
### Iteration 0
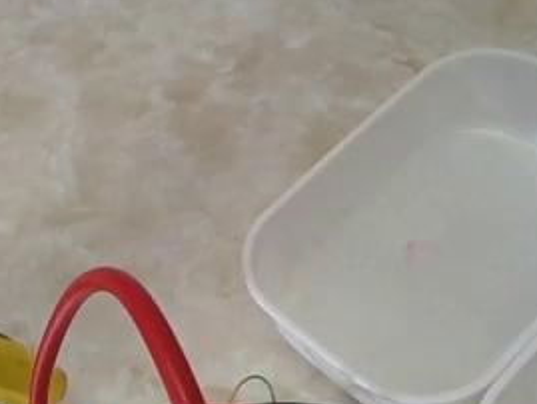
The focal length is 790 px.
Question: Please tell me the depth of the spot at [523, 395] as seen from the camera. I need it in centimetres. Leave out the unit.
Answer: 41.2

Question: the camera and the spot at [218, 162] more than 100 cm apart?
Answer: no

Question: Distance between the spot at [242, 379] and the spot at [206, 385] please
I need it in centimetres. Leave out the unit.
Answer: 2.3


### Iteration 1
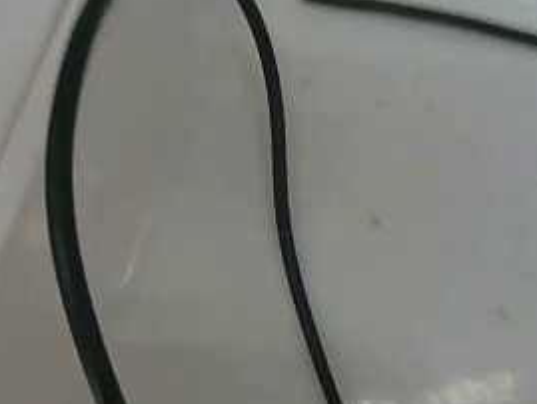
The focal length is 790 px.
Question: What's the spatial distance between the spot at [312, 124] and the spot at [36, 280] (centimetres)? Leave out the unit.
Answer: 7.5

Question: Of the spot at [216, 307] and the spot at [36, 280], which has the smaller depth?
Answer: spot at [36, 280]

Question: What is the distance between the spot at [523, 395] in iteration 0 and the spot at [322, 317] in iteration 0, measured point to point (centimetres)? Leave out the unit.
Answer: 13.1


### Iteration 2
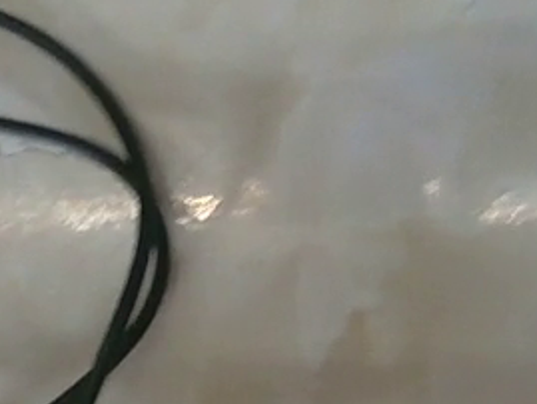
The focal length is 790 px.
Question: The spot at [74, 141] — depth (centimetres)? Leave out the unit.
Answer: 14.8

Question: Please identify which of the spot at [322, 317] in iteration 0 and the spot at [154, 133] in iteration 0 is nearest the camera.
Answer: spot at [322, 317] in iteration 0

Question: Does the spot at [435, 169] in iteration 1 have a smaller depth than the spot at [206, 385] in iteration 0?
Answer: yes

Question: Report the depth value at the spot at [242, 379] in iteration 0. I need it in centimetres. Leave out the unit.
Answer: 47.6

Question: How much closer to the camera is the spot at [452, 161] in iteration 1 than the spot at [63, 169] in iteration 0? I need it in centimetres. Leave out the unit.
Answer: 42.7

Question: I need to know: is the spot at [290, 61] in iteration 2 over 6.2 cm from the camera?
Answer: yes

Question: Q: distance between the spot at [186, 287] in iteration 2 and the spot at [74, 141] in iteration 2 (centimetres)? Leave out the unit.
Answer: 3.5

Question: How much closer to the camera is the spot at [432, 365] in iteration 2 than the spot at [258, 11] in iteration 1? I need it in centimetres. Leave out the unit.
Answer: 3.3

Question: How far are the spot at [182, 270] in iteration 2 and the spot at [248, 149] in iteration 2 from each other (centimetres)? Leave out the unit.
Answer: 2.6

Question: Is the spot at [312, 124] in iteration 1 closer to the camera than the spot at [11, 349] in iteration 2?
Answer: no

